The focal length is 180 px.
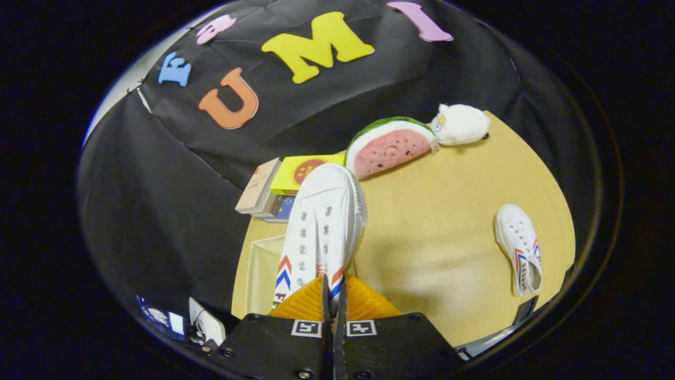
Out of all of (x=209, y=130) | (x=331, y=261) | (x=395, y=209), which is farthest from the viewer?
(x=209, y=130)

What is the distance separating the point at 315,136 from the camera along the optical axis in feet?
2.573

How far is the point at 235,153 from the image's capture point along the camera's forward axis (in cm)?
86.3

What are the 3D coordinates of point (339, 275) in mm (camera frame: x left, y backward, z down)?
(-1, -119, 74)

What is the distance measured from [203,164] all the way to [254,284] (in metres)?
0.952

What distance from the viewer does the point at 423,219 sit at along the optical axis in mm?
379

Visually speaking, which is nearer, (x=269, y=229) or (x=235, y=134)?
(x=269, y=229)

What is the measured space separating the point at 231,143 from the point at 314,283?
3.202ft

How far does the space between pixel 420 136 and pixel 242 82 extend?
2.575 ft

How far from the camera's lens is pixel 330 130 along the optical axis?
29.85 inches

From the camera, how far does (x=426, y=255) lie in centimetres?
31.5

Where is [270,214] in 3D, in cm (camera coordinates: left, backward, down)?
(25.0, -61.6, 10.4)

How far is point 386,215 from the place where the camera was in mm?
443

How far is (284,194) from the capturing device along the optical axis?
0.617 m

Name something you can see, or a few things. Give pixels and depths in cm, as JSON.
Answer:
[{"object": "pale translucent storage box", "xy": [258, 268], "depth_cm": 34.0}, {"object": "white plush toy", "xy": [461, 124], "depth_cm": 37.6}, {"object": "white canvas shoe", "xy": [318, 225], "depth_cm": 15.4}, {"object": "wooden table", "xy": [449, 214], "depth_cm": 34.8}, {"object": "watermelon-slice plush", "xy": [389, 147], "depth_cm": 46.3}, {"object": "yellow box", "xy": [302, 173], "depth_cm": 61.5}]

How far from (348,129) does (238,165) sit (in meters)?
0.687

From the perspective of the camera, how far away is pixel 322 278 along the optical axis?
0.404 ft

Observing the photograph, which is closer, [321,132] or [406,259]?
[406,259]
